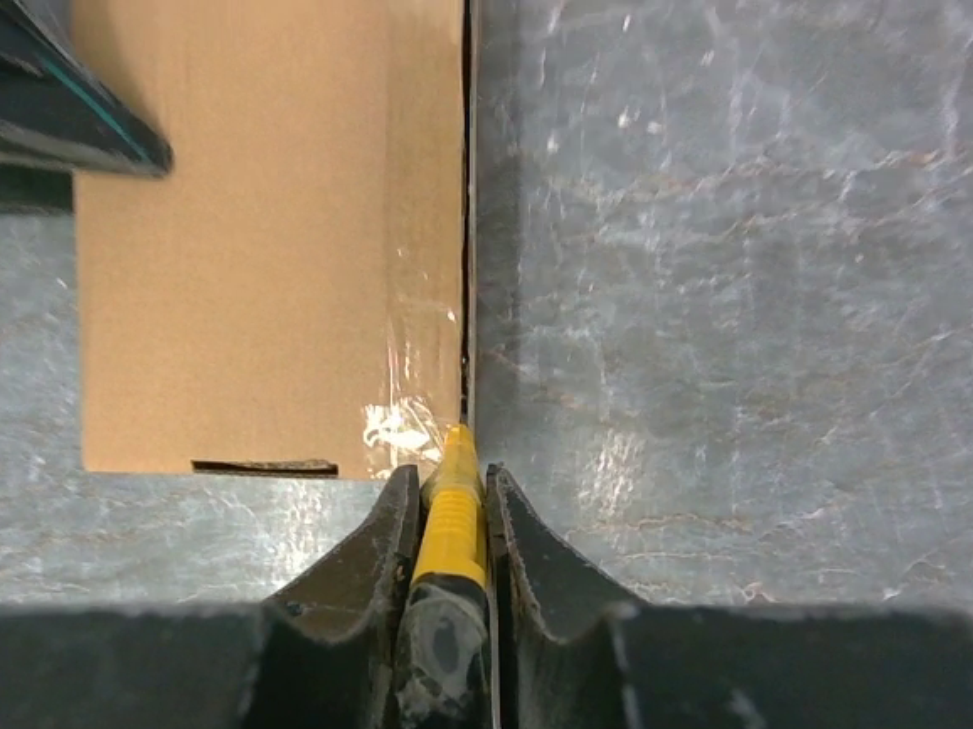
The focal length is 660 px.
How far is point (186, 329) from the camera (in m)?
0.214
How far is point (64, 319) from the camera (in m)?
0.253
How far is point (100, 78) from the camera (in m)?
0.215
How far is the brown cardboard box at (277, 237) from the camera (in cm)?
22.2
